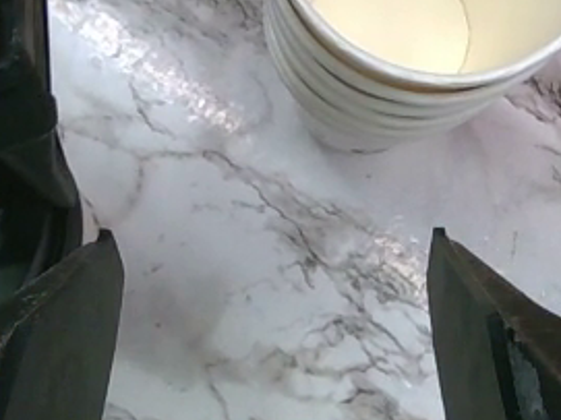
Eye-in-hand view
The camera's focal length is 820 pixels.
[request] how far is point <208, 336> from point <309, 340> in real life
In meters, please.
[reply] 0.047m
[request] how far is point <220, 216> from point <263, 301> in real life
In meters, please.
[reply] 0.044m
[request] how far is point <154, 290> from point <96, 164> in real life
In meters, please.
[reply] 0.066m
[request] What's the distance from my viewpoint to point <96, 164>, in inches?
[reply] 15.3in
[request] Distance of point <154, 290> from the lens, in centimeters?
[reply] 38.3cm
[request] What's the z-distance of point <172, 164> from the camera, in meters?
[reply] 0.388m
